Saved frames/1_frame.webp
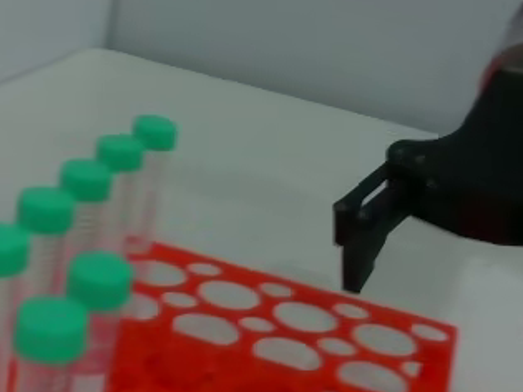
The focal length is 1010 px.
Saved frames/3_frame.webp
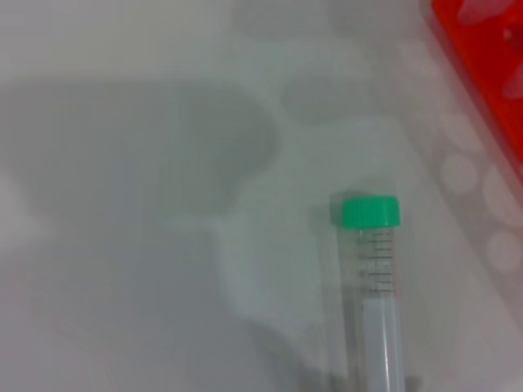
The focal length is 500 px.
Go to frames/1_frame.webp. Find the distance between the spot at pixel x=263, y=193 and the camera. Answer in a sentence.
Seen from the camera, the spot at pixel x=263, y=193 lies at a depth of 28.1 inches.
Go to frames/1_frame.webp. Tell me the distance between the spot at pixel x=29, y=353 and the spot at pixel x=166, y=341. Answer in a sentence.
The spot at pixel x=29, y=353 and the spot at pixel x=166, y=341 are 5.2 inches apart.
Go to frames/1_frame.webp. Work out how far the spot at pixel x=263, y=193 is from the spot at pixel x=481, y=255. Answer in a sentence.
The distance from the spot at pixel x=263, y=193 to the spot at pixel x=481, y=255 is 6.1 inches.
